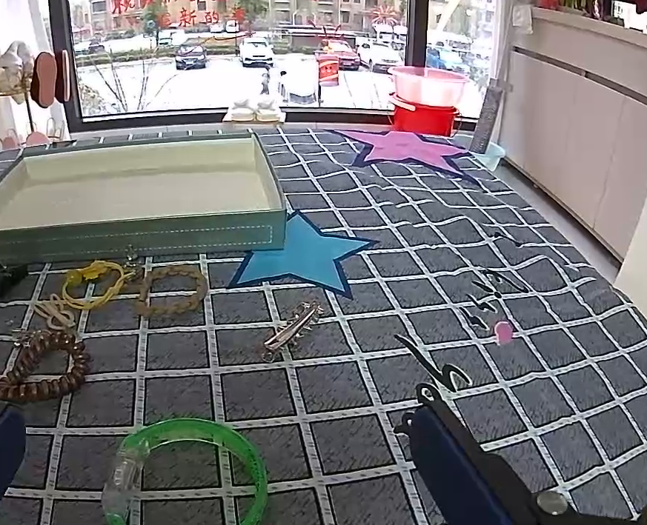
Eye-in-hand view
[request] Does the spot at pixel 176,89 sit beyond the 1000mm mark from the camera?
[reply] Yep
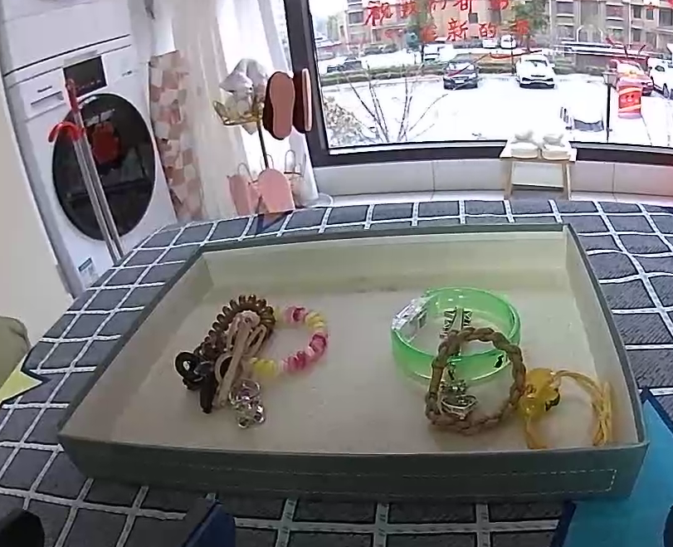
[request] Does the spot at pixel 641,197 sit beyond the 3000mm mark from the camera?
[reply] Nope
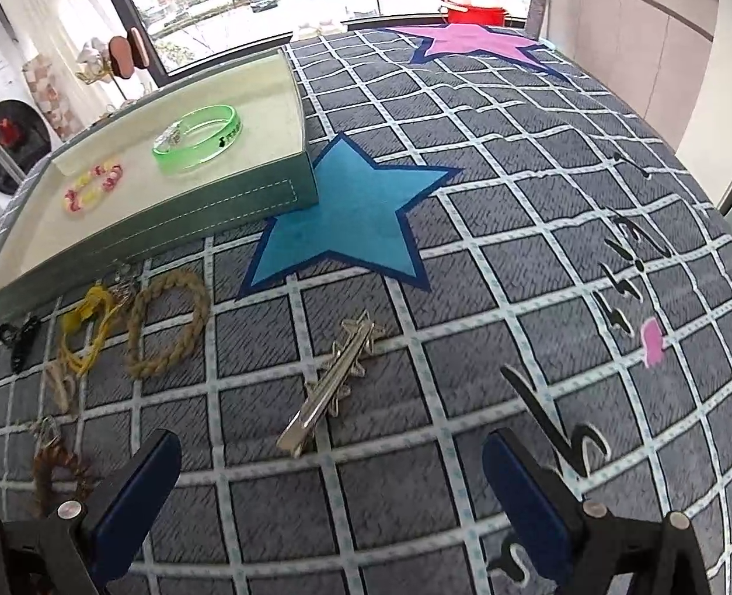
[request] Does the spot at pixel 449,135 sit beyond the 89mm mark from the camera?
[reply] Yep
